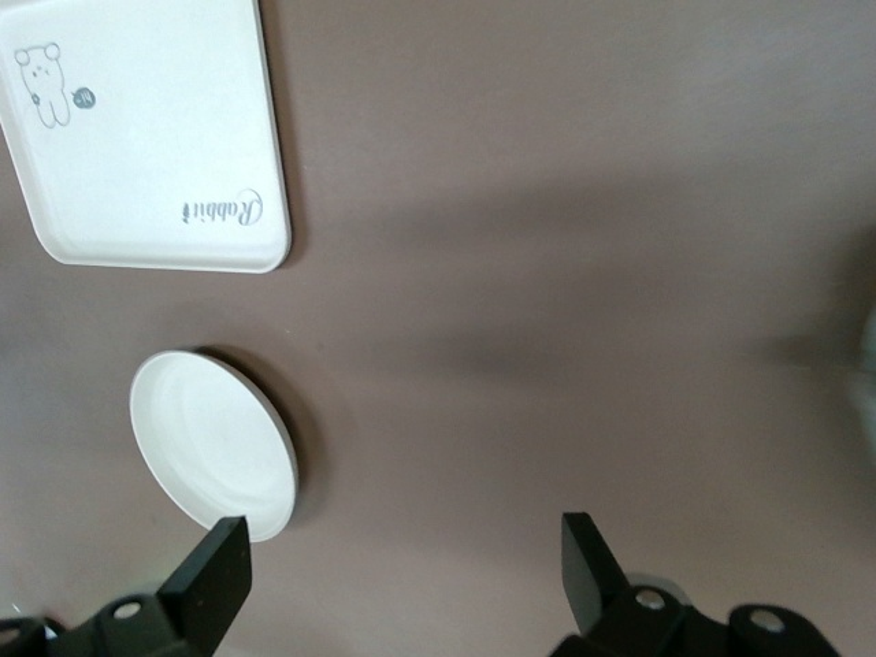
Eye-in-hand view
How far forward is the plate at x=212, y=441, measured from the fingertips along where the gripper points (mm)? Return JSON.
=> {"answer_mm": 349}
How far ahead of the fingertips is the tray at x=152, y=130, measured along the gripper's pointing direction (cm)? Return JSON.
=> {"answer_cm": 28}
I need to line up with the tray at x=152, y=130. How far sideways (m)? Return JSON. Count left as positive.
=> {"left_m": 0.22}
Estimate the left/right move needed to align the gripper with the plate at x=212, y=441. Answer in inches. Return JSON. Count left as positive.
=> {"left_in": 8}
